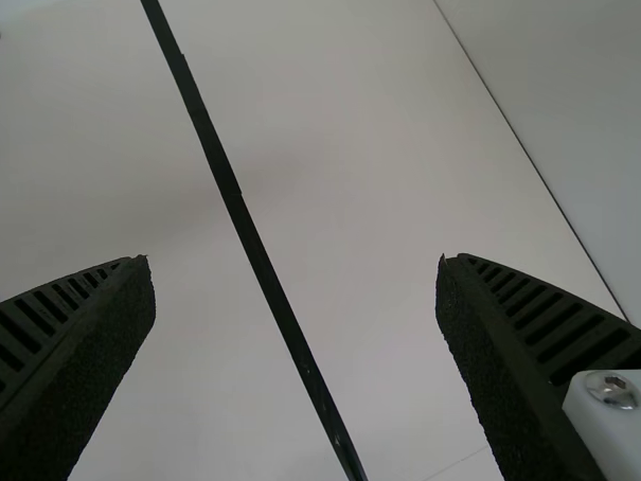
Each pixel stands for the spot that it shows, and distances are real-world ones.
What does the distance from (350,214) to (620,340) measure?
35.1 cm

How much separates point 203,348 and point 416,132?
31.0 cm

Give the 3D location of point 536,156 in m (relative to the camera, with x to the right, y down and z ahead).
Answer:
(0.233, -0.091, 0.443)

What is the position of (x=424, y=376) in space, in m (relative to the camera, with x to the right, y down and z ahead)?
(0.097, 0.127, 0.387)

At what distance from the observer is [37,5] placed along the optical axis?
1.508ft

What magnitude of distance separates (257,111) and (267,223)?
125 millimetres

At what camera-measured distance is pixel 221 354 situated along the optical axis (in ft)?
1.250

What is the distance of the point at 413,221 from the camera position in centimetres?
42.5

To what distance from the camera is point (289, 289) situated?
400 millimetres

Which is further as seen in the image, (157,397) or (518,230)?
(518,230)

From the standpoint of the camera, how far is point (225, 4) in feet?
1.568

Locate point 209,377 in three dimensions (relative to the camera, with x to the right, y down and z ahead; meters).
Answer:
(-0.100, 0.124, 0.375)

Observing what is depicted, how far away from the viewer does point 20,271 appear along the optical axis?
389 millimetres

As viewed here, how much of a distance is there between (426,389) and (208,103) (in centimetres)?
36.4

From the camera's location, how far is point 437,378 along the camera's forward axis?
387 mm

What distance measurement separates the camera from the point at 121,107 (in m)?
0.438

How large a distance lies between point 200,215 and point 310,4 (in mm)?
283

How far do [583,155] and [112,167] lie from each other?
1.506 feet

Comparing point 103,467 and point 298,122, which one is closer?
point 103,467

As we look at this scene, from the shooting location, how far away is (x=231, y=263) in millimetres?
403

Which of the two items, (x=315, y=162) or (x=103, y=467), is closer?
(x=103, y=467)
